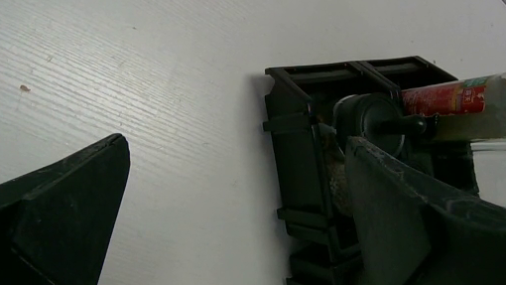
The true length of the red label at (456, 97), not its pixel size, is 8.1 cm.
